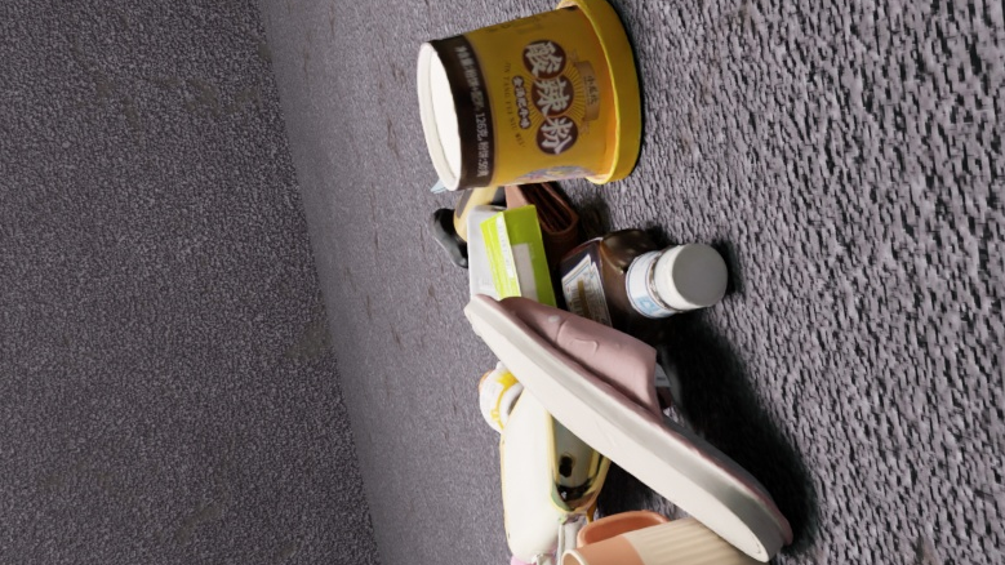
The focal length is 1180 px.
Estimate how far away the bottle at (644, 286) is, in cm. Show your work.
Edges: (560, 262), (720, 300)
Physical span parallel to the image plane: about 10.2 cm
Span in the image = sqrt((720 - 560)^2 + (300 - 262)^2) = 164 px
Distance = focal length * physical span / span in the image = 1180 * 10.2 / 164 = 73.4 cm
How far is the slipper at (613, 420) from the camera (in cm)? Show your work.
Edges: (471, 299), (791, 538)
Physical span parallel to the image plane: about 24.1 cm
Span in the image = sqrt((791 - 471)^2 + (538 - 299)^2) = 399 px
Distance = focal length * physical span / span in the image = 1180 * 24.1 / 399 = 71.3 cm
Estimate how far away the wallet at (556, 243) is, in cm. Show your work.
Edges: (506, 187), (565, 304)
Physical span parallel to the image plane: about 10.1 cm
Span in the image = sqrt((565 - 506)^2 + (304 - 187)^2) = 131 px
Distance = focal length * physical span / span in the image = 1180 * 10.1 / 131 = 91.0 cm
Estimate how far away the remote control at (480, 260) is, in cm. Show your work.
Edges: (482, 204), (474, 303)
Physical span parallel to the image plane: about 8.6 cm
Span in the image = sqrt((482 - 474)^2 + (303 - 204)^2) = 99 px
Distance = focal length * physical span / span in the image = 1180 * 8.6 / 99 = 102.5 cm
